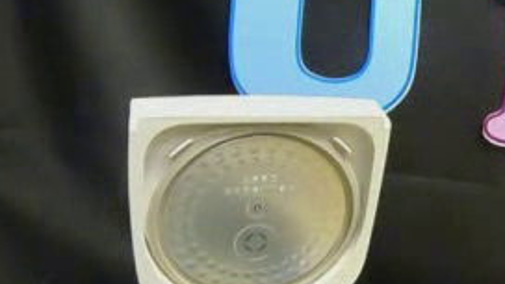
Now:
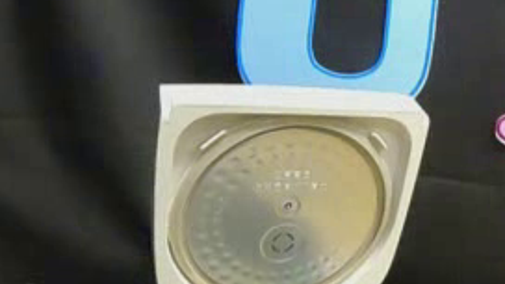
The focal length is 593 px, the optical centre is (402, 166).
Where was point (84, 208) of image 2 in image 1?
[91, 212]
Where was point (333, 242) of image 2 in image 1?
[305, 241]
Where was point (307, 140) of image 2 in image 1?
[272, 146]
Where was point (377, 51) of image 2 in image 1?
[364, 55]
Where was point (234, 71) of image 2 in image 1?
[227, 79]
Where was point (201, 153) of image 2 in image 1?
[170, 160]
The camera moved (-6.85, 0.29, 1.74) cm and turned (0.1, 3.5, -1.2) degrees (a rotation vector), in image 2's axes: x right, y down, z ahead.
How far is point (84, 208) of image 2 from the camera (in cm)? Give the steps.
In image 1: (91, 212)
Lens distortion: too large to triangulate
Estimated depth ≈ 83.1 cm
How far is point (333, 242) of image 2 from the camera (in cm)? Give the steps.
In image 1: (305, 241)
Lens distortion: too large to triangulate
Estimated depth ≈ 57.8 cm
